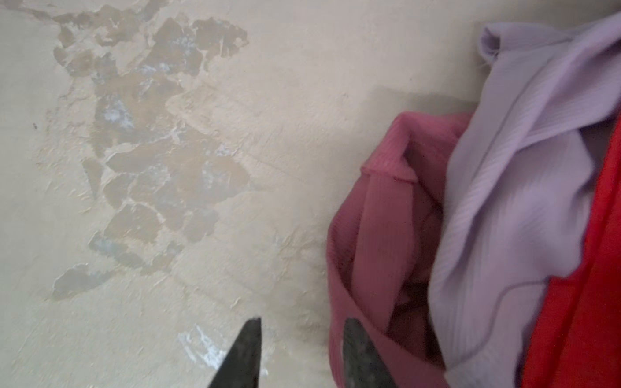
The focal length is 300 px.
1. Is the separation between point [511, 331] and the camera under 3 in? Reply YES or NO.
NO
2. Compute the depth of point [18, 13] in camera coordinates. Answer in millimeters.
189 mm
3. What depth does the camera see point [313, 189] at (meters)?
0.158 m
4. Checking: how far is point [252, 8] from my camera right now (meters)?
0.180 m
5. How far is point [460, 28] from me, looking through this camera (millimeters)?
171 mm
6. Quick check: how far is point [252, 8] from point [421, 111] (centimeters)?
12.1 cm
